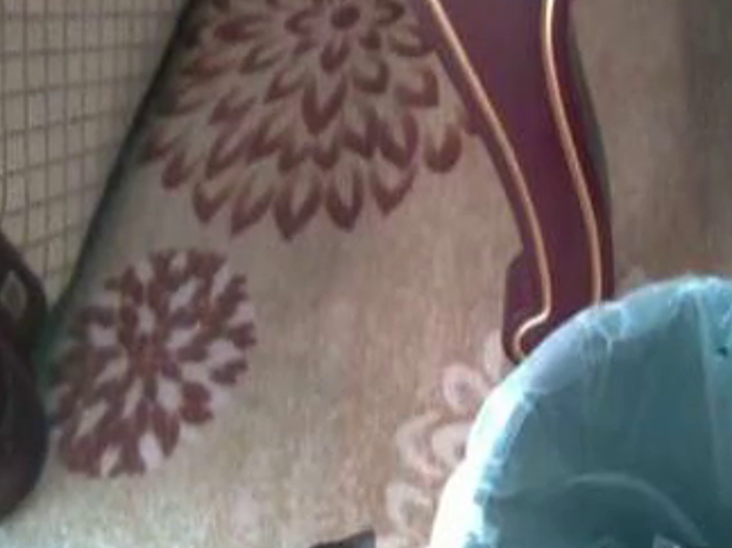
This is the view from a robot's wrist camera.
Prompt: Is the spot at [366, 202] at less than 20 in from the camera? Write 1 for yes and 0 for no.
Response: 0

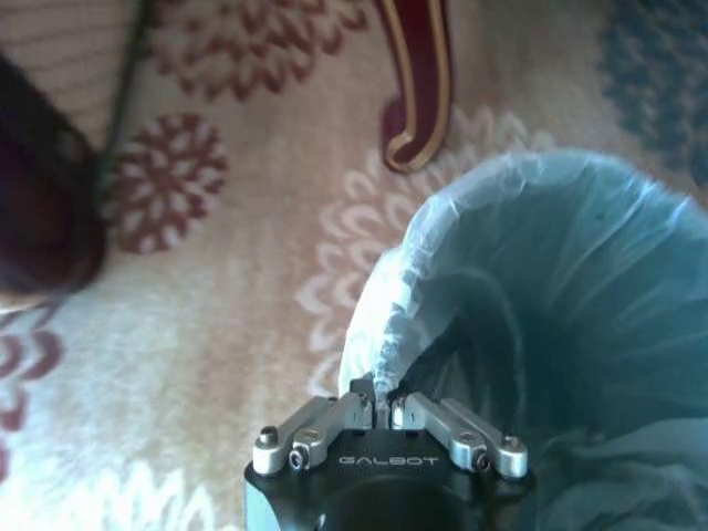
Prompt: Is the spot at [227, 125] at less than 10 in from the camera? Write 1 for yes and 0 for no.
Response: 0

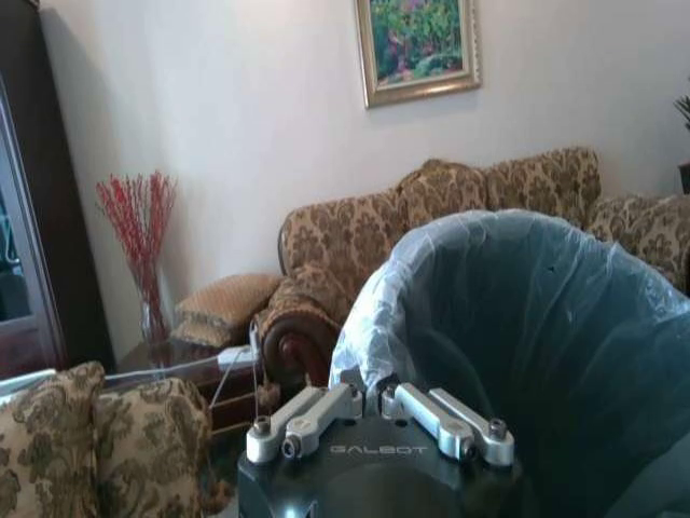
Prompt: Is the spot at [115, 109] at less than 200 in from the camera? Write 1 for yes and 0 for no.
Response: 1

